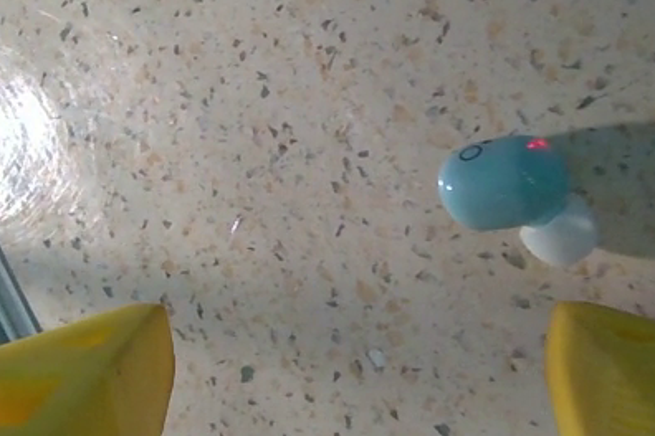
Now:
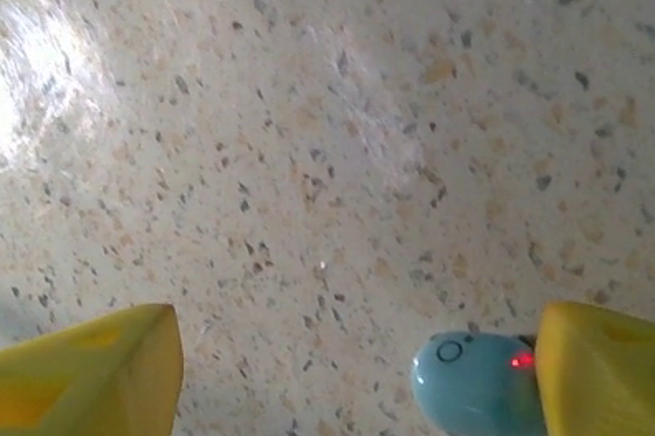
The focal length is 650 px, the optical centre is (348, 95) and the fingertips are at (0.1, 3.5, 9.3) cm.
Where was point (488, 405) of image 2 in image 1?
[514, 188]
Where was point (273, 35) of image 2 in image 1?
out of view
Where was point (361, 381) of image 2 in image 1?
[392, 229]
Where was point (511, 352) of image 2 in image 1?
[527, 140]
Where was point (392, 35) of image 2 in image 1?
out of view
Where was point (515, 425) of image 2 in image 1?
[539, 200]
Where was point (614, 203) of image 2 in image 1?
out of view
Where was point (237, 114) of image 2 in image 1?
[250, 8]
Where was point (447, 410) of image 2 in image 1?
[476, 203]
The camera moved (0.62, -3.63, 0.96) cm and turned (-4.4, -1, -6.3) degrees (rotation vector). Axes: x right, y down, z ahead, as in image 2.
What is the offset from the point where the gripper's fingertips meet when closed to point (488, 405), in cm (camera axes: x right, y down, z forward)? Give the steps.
Same point in image 1: (514, 188)
Lens distortion: small
With the camera's turn undone = (514, 188) rotated by (4.4, 1, 6.3) degrees = (516, 156)
Shift in y = 156 - 405 = -249 px
Pixels from centre = 156 - 95 = 61 px
Depth = (focal length * move down - pixels from centre * move ahead) / shift = (650 * (-3.63) - 61 * 0.96) / (-249) = (-2359.5 - 58.56) / (-249) = -2418.06 / (-249) = 9.7 cm
Right of the camera = (x - centre x) * depth / focal length = (488 - 348) * 9.7 / 650 = 2.1 cm
Down from the camera = (y - centre y) * depth / focal length = (405 - 95) * 9.7 / 650 = 4.6 cm
From the fingertips = (right, down, depth) - fingertips = (2.1, 4.6, 9.7) - (0.1, 3.5, 9.3) = (2.0, 1.1, 0.4) cm
Between the fingers? maybe
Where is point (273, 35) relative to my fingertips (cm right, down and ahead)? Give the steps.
Same point in image 1: out of view, so can't triangulate
Depth by eye ≈ 12.6 cm
Right of the camera = (x - centre x) * depth / focal length = (273 - 348) * 12.6 / 650 = -1.5 cm
Down from the camera = (y - centre y) * depth / focal length = (35 - 95) * 12.6 / 650 = -1.2 cm
From the fingertips = (right, down, depth) - fingertips = (-1.5, -1.2, 12.6) - (0.1, 3.5, 9.3) = (-1.6, -4.7, 3.3) cm
Between the fingers? no
